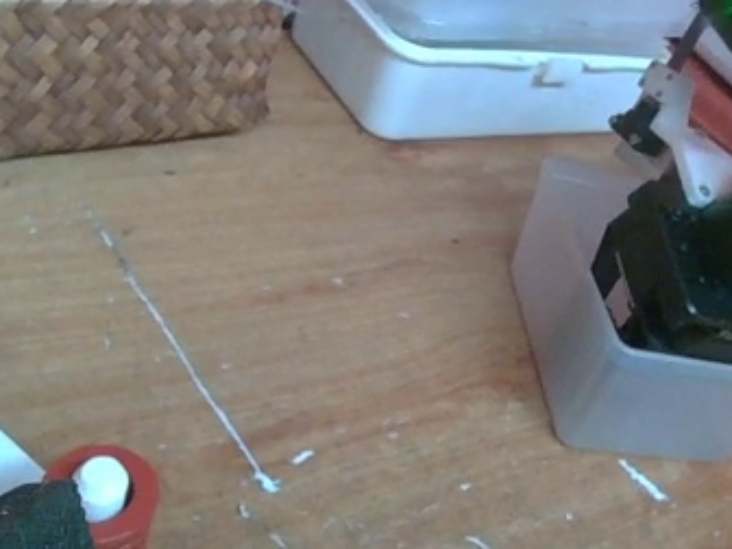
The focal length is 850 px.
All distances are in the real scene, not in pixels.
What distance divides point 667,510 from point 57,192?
12.63 inches

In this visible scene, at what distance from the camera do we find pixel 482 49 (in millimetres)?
524

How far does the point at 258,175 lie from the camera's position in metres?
0.480

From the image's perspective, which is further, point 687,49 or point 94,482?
point 687,49

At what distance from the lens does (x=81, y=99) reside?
1.370 feet

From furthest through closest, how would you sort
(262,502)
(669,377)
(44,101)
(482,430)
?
(44,101)
(482,430)
(669,377)
(262,502)

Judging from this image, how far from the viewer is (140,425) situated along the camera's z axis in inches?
13.33

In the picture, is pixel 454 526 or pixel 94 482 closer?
pixel 94 482

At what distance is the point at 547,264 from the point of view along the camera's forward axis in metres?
0.425

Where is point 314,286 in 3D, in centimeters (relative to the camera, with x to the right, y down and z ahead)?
(-2.4, 0.5, 42.4)

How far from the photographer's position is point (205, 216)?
44.1cm

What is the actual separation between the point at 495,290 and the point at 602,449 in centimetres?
11.1

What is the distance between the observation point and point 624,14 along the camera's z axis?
568 mm

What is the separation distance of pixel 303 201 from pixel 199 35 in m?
0.102

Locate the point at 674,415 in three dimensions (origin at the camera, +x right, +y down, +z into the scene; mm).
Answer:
(138, 63, 369)

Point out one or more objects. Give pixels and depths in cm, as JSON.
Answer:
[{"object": "translucent bin", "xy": [648, 399], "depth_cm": 36.1}]

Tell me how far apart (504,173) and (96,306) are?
287 millimetres

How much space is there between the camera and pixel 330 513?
330 millimetres
